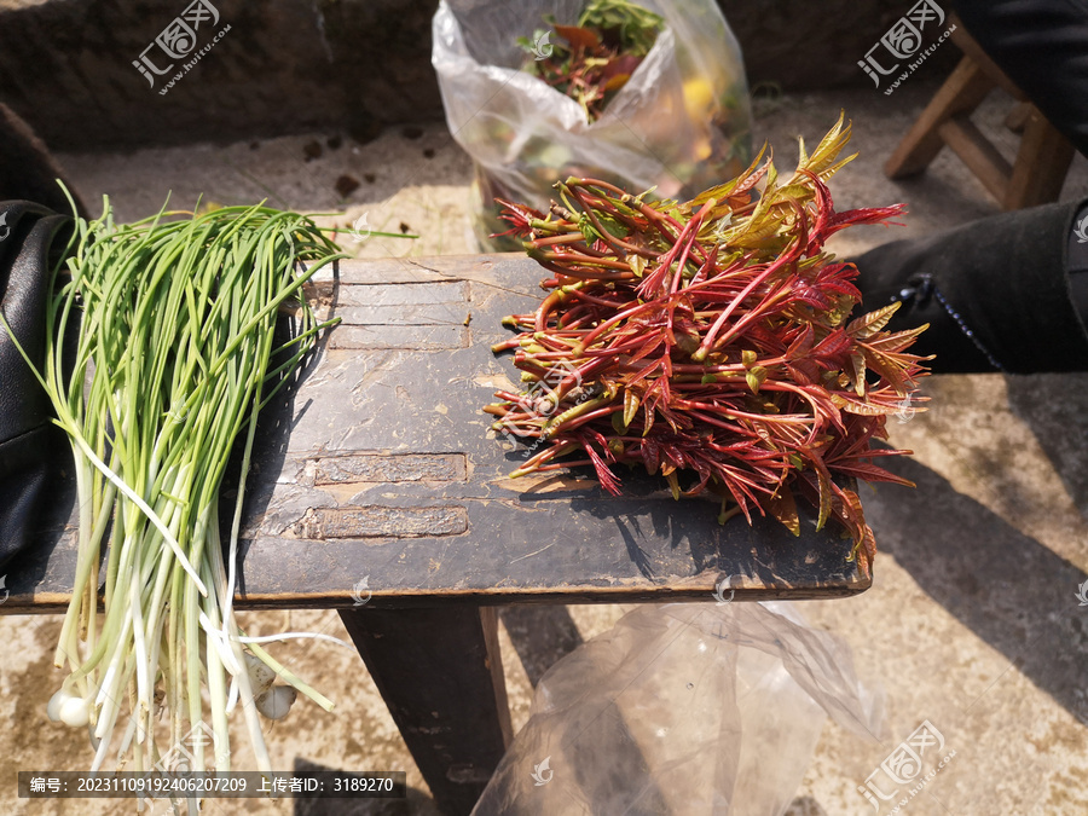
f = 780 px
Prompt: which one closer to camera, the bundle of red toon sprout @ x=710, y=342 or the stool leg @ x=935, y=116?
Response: The bundle of red toon sprout

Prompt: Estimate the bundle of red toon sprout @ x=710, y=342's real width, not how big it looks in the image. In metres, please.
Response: About 0.223 metres

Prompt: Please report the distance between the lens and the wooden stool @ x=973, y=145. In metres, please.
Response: About 0.870 metres

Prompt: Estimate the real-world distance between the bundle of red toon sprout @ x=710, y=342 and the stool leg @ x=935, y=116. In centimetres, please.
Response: About 65.5 centimetres

